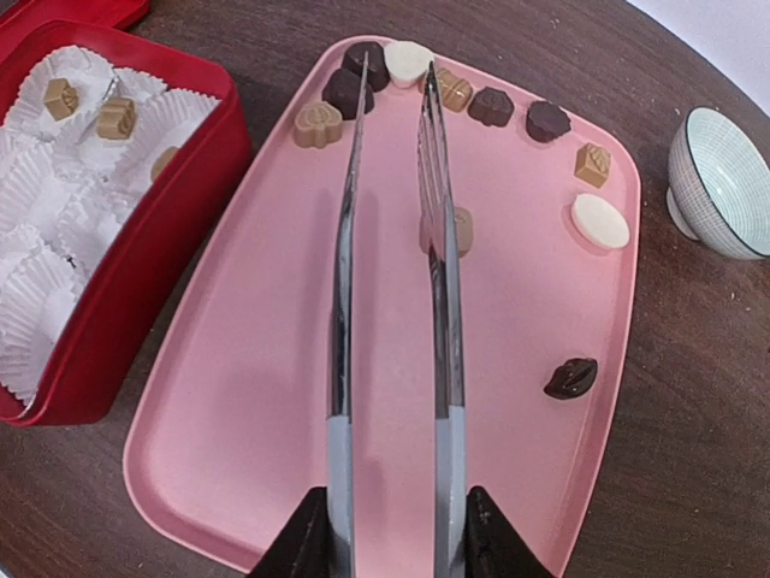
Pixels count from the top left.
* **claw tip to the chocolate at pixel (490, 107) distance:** 8.5 inches
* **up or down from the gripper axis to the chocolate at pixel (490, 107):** up
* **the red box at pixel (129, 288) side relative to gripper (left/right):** left
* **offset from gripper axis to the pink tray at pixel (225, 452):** 3.1 inches to the left and 1.9 inches down
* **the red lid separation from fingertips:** 15.2 inches
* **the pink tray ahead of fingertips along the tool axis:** 2.3 inches
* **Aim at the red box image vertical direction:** up
